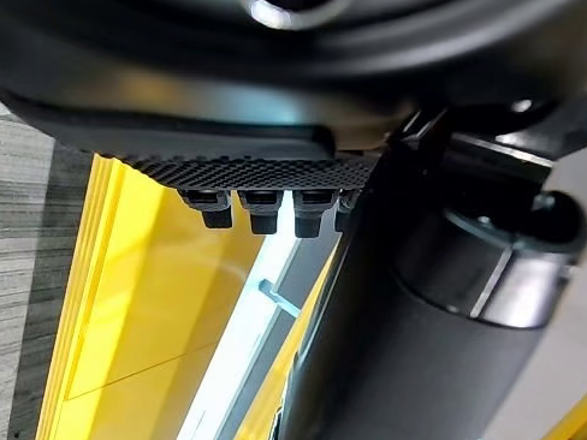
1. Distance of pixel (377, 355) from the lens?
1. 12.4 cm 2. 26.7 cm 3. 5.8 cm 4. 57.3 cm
3
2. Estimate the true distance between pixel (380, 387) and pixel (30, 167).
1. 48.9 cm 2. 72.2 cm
2
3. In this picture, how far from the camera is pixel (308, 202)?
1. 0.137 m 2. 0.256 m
1
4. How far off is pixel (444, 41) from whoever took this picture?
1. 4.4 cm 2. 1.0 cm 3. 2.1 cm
1
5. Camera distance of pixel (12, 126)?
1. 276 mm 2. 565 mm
2
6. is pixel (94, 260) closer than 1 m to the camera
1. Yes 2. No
1
